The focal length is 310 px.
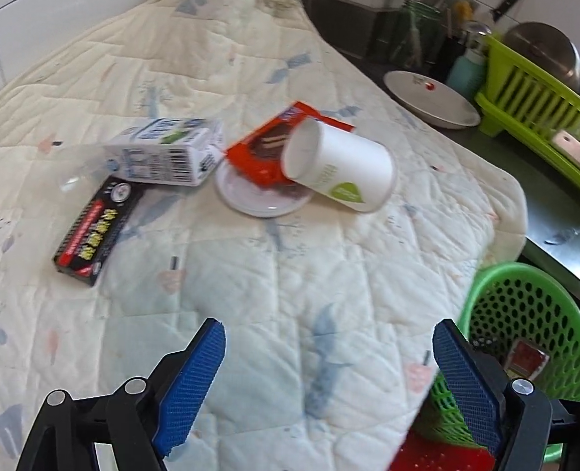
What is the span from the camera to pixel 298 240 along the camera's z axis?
0.272m

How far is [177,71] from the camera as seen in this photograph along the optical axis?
0.342 metres

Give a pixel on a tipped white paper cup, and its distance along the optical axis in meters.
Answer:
(341,165), 0.236 meters

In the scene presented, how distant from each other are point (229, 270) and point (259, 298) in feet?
0.113

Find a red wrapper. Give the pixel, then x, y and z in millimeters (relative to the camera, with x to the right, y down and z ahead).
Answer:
(271, 144), at (-19, -91, 300)

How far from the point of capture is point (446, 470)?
0.371 meters

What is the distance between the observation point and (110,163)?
26.4 centimetres

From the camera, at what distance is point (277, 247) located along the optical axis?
0.266 m

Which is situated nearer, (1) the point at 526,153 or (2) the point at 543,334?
(2) the point at 543,334

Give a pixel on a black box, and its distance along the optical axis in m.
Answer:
(99, 230), 0.234 m

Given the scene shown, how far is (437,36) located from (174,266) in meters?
0.706

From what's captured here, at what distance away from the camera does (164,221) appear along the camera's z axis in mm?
269

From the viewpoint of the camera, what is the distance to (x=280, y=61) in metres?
0.417

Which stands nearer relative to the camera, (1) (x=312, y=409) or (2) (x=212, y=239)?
(1) (x=312, y=409)

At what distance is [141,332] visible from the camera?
0.680ft

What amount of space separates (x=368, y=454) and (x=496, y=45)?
22.52 inches

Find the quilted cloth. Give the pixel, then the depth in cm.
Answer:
[276,278], 24.7 cm

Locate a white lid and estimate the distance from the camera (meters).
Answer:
(261, 196), 0.287 meters

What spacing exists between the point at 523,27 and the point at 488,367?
0.616 meters

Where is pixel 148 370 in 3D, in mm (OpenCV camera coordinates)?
(-104, 95, 191)

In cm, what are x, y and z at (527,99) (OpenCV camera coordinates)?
(39.1, -23.7, 37.0)

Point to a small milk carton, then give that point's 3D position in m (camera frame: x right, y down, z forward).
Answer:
(164,152), at (-0.108, -0.070, 0.241)

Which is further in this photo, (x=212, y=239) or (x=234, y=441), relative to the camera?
(x=212, y=239)
